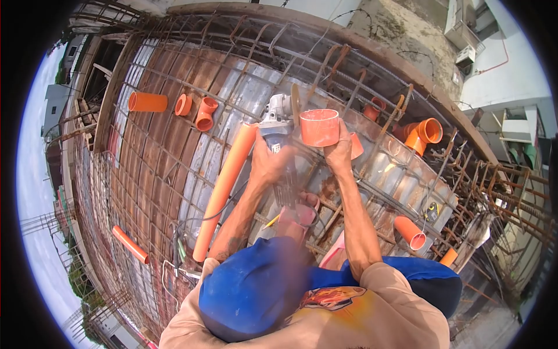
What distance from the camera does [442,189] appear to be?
1.706 ft

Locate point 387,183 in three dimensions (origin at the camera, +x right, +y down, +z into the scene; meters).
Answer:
(0.336, 0.021, 0.557)

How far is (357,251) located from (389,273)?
0.095m

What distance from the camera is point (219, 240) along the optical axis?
0.330 m

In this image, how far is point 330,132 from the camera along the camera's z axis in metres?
0.338

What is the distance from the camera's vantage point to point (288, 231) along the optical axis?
52.1cm

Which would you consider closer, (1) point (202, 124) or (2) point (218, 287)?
(2) point (218, 287)

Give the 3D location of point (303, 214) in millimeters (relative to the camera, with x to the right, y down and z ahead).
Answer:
(41, 115, 545)

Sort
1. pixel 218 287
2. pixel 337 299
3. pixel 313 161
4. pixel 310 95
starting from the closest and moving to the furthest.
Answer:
pixel 218 287
pixel 337 299
pixel 310 95
pixel 313 161

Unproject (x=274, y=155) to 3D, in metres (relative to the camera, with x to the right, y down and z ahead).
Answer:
(-0.031, -0.041, 0.349)

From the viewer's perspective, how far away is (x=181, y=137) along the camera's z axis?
67.4 cm

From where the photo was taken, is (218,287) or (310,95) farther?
(310,95)

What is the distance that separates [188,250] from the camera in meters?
0.775

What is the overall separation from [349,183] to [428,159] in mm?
629

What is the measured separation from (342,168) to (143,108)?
2.708 feet

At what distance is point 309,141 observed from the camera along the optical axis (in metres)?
0.352

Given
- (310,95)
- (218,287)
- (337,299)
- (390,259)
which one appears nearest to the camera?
(218,287)

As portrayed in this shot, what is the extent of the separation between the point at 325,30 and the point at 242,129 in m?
0.439

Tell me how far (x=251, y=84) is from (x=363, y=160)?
18.38 inches

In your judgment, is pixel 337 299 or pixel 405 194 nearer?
pixel 337 299

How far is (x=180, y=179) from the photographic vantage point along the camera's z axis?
70.0 centimetres

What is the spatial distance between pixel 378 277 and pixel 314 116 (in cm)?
35.8

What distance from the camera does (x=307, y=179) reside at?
1.925 feet
